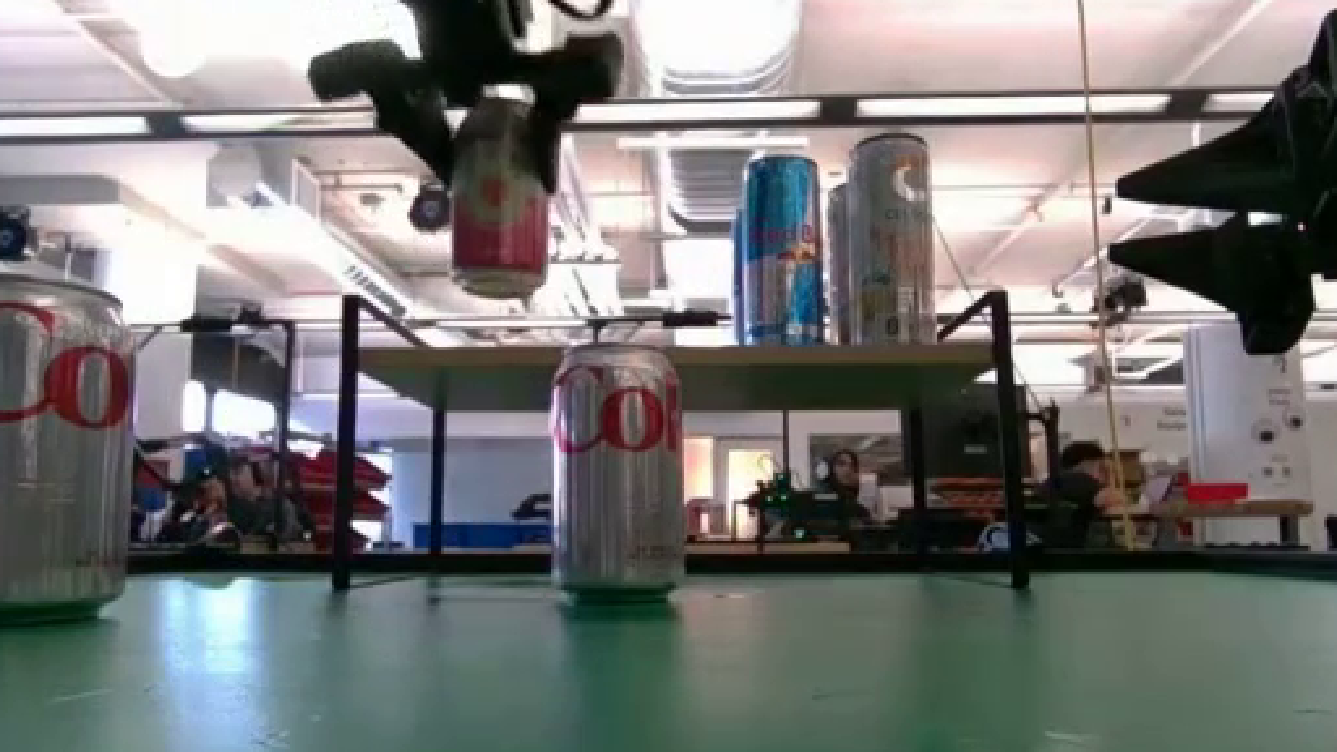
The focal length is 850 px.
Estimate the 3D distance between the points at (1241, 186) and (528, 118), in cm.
37.7
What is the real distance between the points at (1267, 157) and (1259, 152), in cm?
0.5
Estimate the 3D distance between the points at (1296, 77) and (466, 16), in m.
0.435
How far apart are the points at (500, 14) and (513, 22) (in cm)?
2.9
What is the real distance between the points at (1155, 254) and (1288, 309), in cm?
7.9
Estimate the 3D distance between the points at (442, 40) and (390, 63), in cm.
6.1
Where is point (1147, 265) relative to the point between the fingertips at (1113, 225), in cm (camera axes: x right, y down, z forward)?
2.4, 1.9, 1.0
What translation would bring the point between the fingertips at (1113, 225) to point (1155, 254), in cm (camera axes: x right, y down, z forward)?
2.9, 1.2, 1.2
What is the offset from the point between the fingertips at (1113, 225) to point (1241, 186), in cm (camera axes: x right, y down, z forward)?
2.6, -0.2, -6.1
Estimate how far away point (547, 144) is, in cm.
53.4
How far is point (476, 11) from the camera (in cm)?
47.8
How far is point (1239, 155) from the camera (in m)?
0.401
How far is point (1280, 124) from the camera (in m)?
0.386
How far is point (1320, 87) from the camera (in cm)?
41.9
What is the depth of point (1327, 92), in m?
0.417
